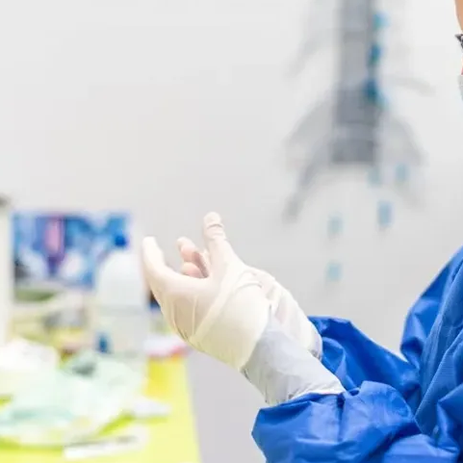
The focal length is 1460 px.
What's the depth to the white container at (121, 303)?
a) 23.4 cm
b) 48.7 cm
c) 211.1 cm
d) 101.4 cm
c
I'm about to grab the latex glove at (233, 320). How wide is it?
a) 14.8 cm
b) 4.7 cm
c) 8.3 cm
c
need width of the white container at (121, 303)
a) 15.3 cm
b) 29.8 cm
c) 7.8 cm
c
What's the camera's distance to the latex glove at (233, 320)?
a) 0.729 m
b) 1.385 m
b
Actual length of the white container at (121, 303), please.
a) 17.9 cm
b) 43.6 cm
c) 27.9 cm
a
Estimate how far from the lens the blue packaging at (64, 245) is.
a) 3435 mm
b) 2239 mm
b
